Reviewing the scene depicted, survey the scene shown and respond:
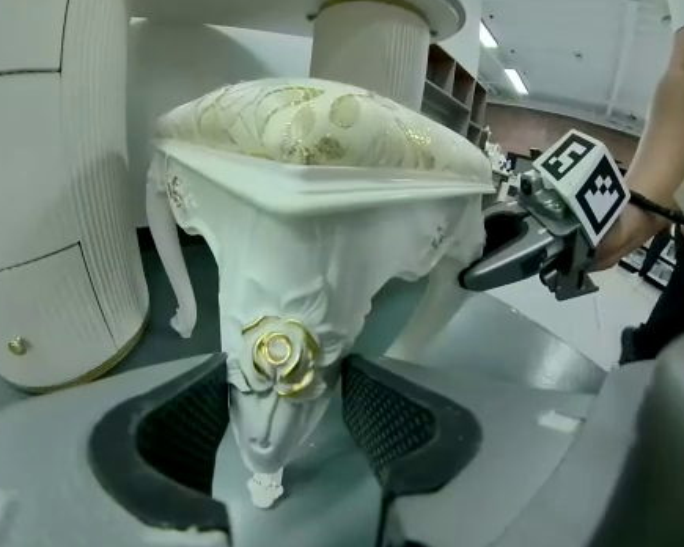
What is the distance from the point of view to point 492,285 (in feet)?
0.778

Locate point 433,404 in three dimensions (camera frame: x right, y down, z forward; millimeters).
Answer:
(27, 37, 66)

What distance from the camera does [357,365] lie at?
0.092 m

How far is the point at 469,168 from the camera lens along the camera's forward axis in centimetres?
15.1

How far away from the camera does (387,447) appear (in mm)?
75

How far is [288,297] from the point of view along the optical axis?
7.9 centimetres

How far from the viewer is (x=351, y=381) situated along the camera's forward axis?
0.094 meters

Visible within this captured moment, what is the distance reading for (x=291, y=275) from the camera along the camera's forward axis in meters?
0.079

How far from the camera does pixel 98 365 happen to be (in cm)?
27.5

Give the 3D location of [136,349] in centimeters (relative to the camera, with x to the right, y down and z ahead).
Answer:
(-38.7, 16.5, 34.6)

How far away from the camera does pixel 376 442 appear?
8.0 centimetres
